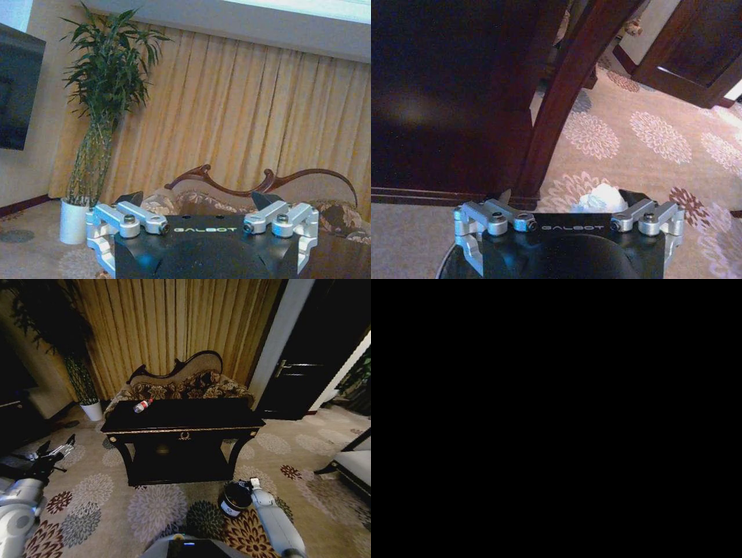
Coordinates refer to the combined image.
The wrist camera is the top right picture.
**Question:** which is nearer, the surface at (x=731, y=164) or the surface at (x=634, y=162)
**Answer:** surface at (x=634, y=162)

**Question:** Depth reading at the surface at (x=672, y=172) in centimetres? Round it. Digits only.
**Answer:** 120

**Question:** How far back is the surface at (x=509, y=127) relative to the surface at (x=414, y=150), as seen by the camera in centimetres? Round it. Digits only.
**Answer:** 18

